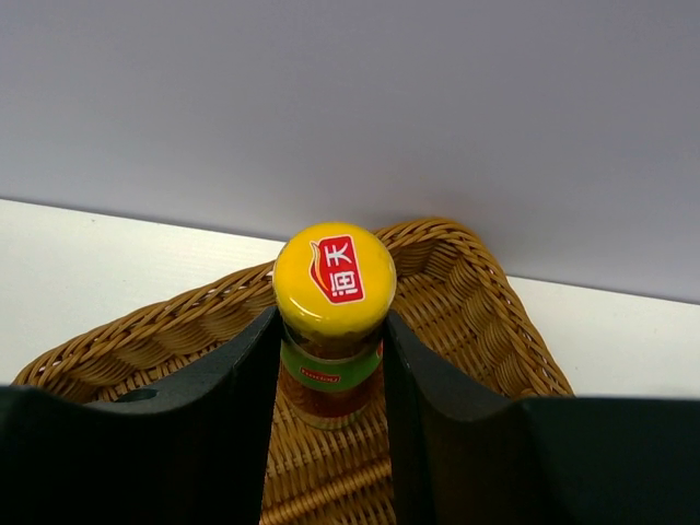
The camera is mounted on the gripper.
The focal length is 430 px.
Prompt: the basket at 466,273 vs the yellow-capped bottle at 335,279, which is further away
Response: the basket

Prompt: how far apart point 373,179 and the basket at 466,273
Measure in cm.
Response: 8.9 cm

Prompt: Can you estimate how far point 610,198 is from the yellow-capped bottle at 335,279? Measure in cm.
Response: 19.5 cm

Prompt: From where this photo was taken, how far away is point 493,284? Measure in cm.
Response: 26.7 cm

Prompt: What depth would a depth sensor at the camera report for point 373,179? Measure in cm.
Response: 25.2 cm

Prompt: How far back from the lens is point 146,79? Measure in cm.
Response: 20.3 cm

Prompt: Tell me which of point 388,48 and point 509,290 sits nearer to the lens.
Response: point 388,48

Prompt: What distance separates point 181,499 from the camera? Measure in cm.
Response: 6.6 cm

